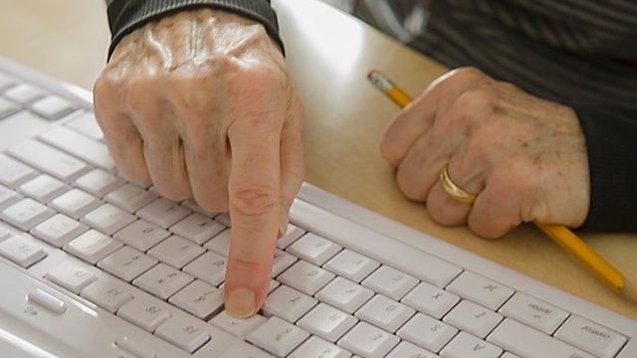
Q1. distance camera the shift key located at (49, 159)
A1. 75.4 centimetres

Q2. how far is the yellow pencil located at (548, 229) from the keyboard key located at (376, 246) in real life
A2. 9.4 centimetres

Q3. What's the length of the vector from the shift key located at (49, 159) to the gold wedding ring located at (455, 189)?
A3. 19.9 centimetres

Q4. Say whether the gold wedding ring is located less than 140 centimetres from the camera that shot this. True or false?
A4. True

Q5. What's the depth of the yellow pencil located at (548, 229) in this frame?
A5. 75.3 centimetres

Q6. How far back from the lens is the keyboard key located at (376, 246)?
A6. 71.4 centimetres

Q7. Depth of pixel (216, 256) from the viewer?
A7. 70.3 centimetres

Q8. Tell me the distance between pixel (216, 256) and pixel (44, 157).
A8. 11.2 centimetres

